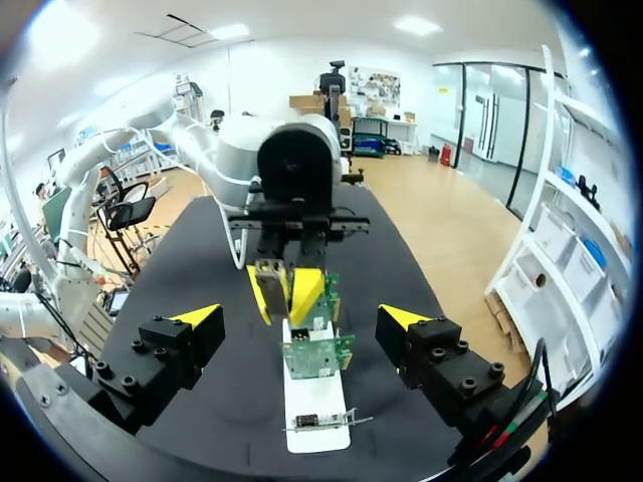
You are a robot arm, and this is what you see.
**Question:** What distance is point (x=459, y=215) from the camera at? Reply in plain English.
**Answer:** Looks like 2.01 metres.

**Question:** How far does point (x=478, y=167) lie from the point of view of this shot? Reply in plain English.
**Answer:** 2.93 metres or so.

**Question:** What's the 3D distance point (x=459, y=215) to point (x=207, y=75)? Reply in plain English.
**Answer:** They're about 4.56 metres apart.

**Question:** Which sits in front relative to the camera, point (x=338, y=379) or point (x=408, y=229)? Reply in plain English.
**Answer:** That's point (x=338, y=379).

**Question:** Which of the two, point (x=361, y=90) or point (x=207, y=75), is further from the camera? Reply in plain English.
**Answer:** I'd go with point (x=361, y=90).

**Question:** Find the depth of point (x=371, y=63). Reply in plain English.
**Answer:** Depth: 3.09 metres.

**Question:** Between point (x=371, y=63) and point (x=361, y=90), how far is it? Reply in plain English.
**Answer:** approx 0.69 metres

